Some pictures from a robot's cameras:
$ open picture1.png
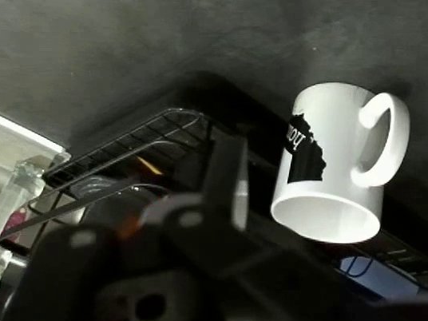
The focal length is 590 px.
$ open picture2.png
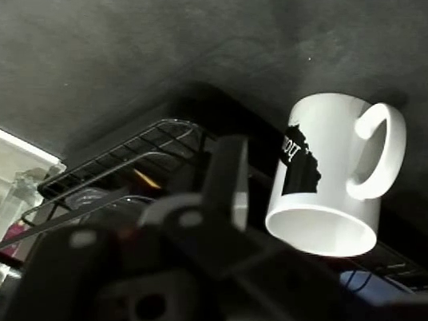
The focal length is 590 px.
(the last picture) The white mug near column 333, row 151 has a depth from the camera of 449 mm.
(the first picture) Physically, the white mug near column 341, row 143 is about 133 mm in length.
